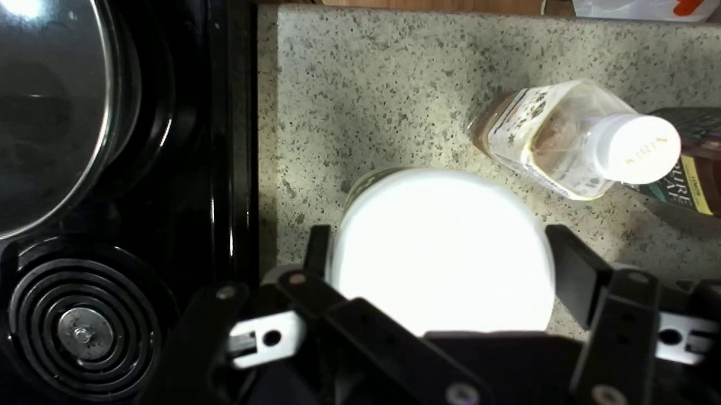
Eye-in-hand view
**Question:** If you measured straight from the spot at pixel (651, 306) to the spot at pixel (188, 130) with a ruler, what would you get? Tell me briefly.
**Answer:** My estimate is 342 mm.

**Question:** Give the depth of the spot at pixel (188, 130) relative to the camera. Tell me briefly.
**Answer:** It's about 350 mm away.

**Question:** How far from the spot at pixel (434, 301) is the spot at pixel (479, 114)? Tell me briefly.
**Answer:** It comes to 273 mm.

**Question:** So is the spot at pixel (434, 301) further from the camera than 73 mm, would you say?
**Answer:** yep

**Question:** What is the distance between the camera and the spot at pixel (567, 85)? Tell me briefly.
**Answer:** About 231 mm.

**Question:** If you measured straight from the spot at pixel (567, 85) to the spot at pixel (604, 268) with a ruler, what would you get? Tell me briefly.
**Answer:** It comes to 139 mm.

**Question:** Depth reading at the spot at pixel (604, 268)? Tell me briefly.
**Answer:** Roughly 128 mm.

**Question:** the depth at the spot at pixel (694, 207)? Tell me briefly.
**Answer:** It's 294 mm away.

